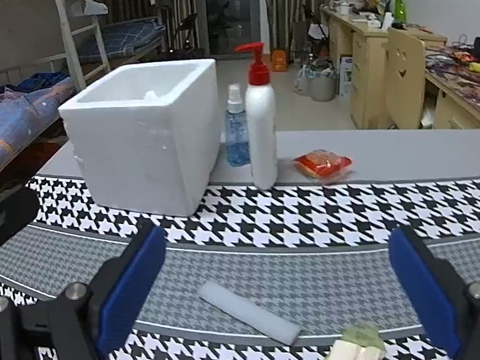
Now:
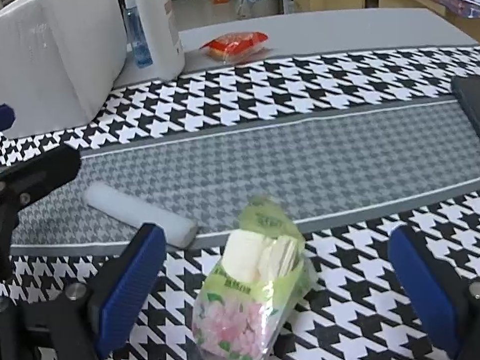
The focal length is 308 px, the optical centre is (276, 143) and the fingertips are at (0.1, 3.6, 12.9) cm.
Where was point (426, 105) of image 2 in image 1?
[473, 240]
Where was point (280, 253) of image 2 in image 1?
[370, 358]
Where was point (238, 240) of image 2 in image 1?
[340, 347]
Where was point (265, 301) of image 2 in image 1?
out of view
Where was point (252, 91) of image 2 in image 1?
[338, 215]
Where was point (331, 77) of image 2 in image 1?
[401, 209]
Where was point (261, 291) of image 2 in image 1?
out of view
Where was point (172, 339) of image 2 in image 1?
out of view
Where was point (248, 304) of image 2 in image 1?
out of view
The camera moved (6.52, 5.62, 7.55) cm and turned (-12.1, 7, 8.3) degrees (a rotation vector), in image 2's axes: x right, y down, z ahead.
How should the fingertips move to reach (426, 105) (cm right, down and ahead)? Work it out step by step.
In image 1: (473, 240)
Lens distortion: too large to triangulate
Depth by eye ≈ 28.7 cm
Right of the camera ≈ 15.4 cm
Down from the camera ≈ -3.9 cm
Offset = (right, down, depth) - fingertips = (15.4, -3.9, 28.7) - (0.1, 3.6, 12.9) = (15.3, -7.5, 15.8) cm
Would closing now pinch that exact spot? no
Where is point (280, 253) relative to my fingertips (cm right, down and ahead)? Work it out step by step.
In image 1: (370, 358)
Lens distortion: too large to triangulate
Depth by eye ≈ 14.7 cm
Right of the camera ≈ 0.2 cm
Down from the camera ≈ 5.5 cm
Offset = (right, down, depth) - fingertips = (0.2, 5.5, 14.7) - (0.1, 3.6, 12.9) = (0.1, 1.9, 1.8) cm
Would closing now pinch that exact spot? no
